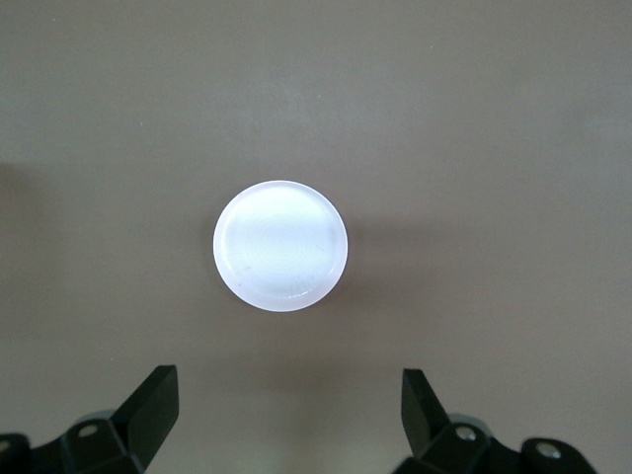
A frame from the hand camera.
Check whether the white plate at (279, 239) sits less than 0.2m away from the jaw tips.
No

